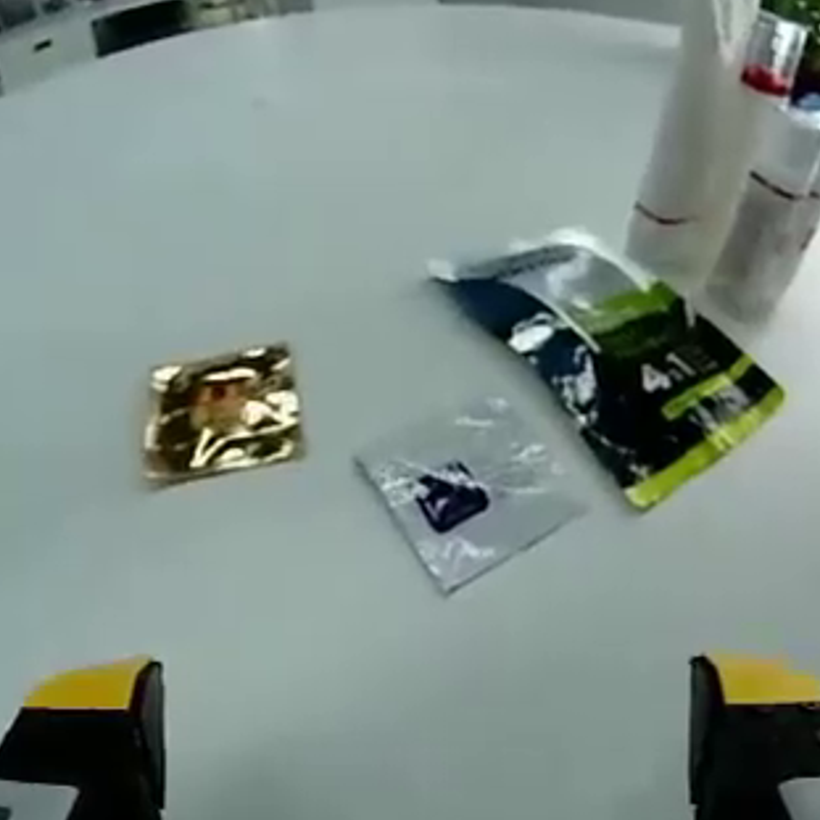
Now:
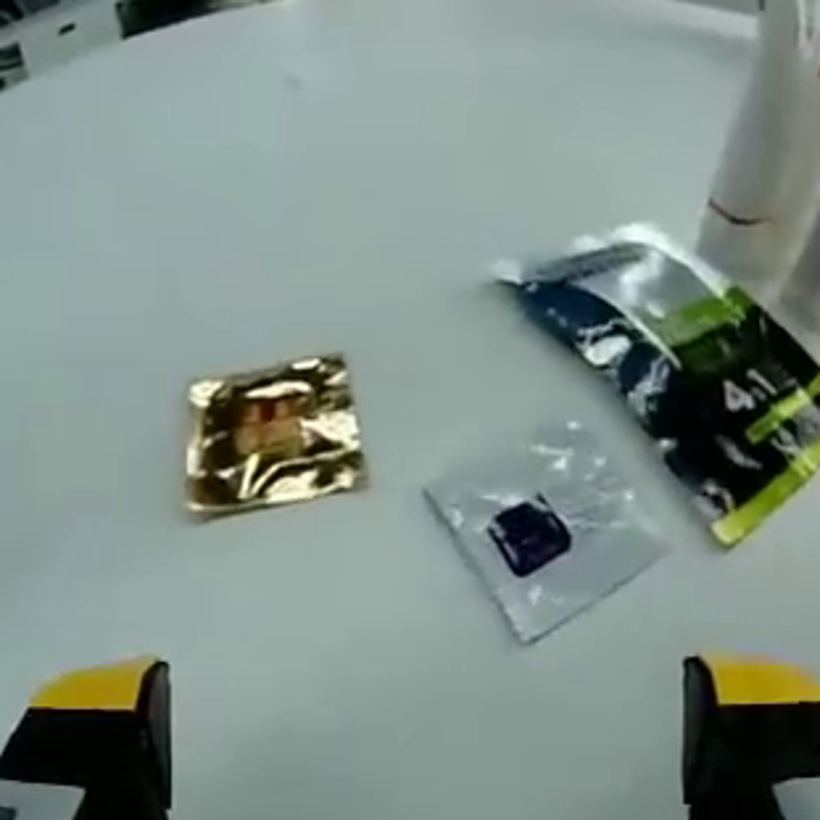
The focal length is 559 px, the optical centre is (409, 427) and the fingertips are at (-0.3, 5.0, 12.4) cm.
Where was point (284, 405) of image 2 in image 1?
[233, 387]
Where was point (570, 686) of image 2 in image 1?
[488, 632]
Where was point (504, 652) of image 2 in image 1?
[426, 601]
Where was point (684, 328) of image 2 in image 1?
[607, 318]
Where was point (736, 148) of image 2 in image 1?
[661, 152]
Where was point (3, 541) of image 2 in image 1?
out of view
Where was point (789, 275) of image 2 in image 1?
[712, 268]
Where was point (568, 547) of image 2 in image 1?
[485, 507]
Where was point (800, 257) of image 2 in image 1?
[721, 250]
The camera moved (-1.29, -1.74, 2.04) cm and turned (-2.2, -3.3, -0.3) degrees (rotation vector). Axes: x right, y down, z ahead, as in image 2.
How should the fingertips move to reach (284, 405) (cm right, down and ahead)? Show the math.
Same point in image 1: (233, 387)
Lens distortion: small
With the camera's turn undone = (233, 387) rotated by (2.2, 3.3, 0.3) degrees = (268, 365)
Disparity in y = 365 − 405 = -40 px
Pixels from centre = 365 − 427 = -62 px
Depth = (focal length × move down − pixels from centre × move ahead) / disparity = (559 × (-1.74) − (-62) × 2.04) / (-40) = (-972.66 − (-126.48)) / (-40) = -846.18 / (-40) = 21.2 cm
Right of the camera = (x − centre x) × depth / focal length = (284 − 409) × 21.2 / 559 = -4.7 cm
Down from the camera = (y − centre y) × depth / focal length = (405 − 427) × 21.2 / 559 = -0.8 cm
Offset = (right, down, depth) − fingertips = (-4.7, -0.8, 21.2) − (-0.3, 5.0, 12.4) = (-4.4, -5.8, 8.8) cm
Between the fingers? no
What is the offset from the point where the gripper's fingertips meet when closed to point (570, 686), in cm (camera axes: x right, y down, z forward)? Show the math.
Same point in image 1: (488, 632)
Lens distortion: too large to triangulate
Depth by eye ≈ 14.6 cm
Right of the camera ≈ 4.7 cm
Down from the camera ≈ 7.6 cm
Offset = (right, down, depth) − fingertips = (4.7, 7.6, 14.6) − (-0.3, 5.0, 12.4) = (5.0, 2.6, 2.2) cm
Between the fingers? no
